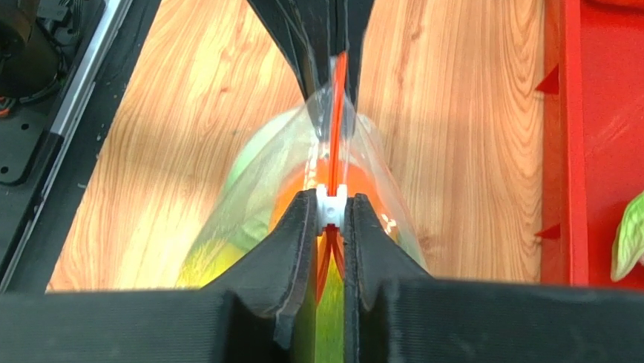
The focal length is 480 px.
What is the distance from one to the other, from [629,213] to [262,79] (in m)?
0.327

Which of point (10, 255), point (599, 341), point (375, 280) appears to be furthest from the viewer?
point (10, 255)

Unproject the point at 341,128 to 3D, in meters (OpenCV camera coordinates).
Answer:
(0.006, -0.017, 0.150)

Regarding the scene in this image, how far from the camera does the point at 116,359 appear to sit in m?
0.032

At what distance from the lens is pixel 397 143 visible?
0.435 metres

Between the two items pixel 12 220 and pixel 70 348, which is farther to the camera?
pixel 12 220

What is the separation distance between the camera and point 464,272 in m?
0.401

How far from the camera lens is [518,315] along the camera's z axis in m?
0.033

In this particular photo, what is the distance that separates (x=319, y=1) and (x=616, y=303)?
0.408ft

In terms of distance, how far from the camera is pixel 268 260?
94mm

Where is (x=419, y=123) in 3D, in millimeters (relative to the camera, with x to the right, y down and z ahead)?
(91, -54, 443)

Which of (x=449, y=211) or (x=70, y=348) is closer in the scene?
(x=70, y=348)

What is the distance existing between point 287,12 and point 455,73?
341 mm

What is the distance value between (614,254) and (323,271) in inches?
13.72

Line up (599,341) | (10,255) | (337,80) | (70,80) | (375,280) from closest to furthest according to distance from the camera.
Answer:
(599,341) < (375,280) < (337,80) < (10,255) < (70,80)

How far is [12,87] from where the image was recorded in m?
0.383

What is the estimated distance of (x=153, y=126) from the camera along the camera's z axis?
1.391 ft

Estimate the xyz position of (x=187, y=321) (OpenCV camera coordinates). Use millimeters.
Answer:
(-9, 10, 34)

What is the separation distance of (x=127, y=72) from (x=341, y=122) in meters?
0.367

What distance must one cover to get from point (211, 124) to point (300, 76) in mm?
264

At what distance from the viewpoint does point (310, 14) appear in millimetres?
141

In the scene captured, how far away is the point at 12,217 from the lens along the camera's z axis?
38.9 cm

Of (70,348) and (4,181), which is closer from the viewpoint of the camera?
(70,348)
